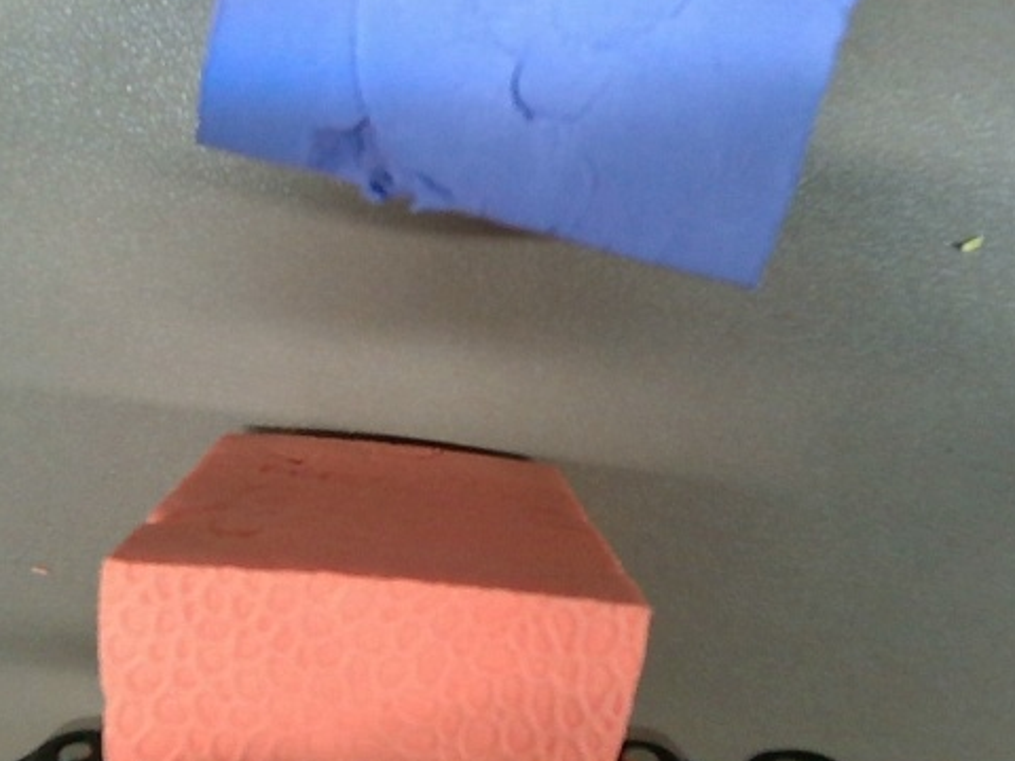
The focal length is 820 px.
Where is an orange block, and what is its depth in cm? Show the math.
Location: (373, 645)
Endpoints: (100, 663), (641, 663)
Apparent size = 641 - 100 = 541 px
Actual size ≈ 6.2 cm
Distance from the camera = focal length × actual size / apparent size = 820 × 6.2 / 541 = 9.4 cm
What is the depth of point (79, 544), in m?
0.162
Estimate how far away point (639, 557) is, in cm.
16.0
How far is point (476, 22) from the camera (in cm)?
8.1
